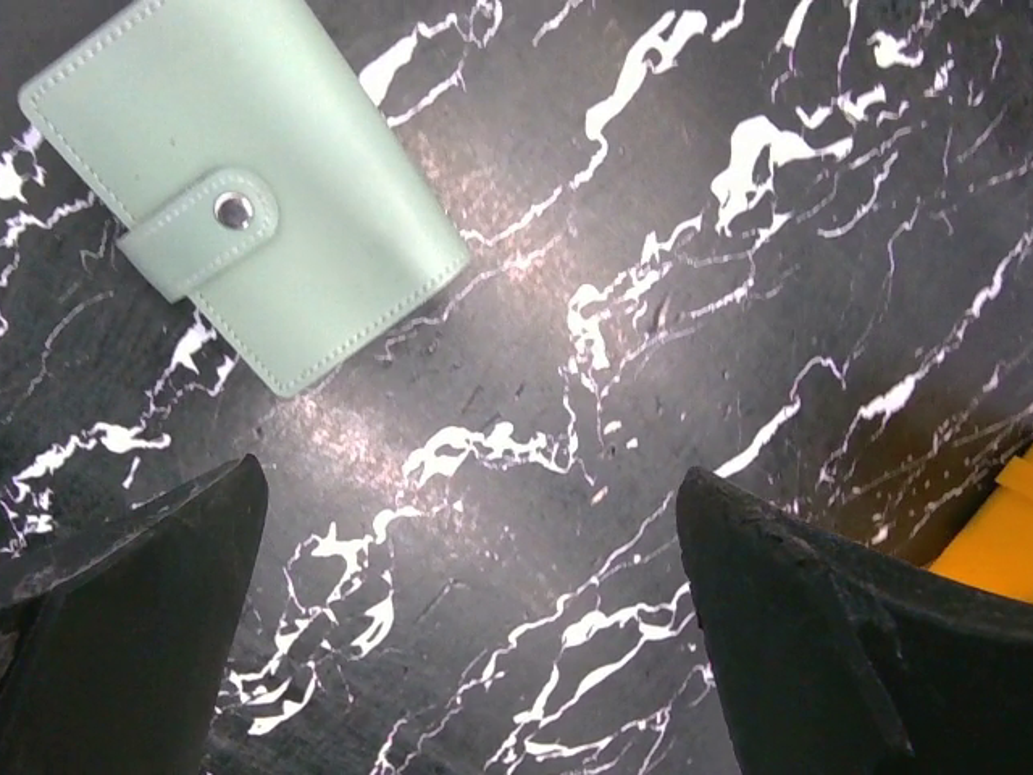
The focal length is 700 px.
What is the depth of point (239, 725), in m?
0.271
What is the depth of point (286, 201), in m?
0.193
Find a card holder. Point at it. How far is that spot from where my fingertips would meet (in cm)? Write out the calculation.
Where the fingertips would meet: pixel (465, 477), depth: about 14.9 cm
Card holder: pixel (200, 108), depth: about 18.0 cm
Forward = object depth - fingertip depth = 18.0 - 14.9 = 3.1 cm
Right of the fingertips: about -6.9 cm
Down from the fingertips: about -9.2 cm
Distance = sqrt(forward^2 + right^2 + down^2) = sqrt(3.1^2 + (-6.9)^2 + (-9.2)^2) = 11.9 cm
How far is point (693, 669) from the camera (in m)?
0.319
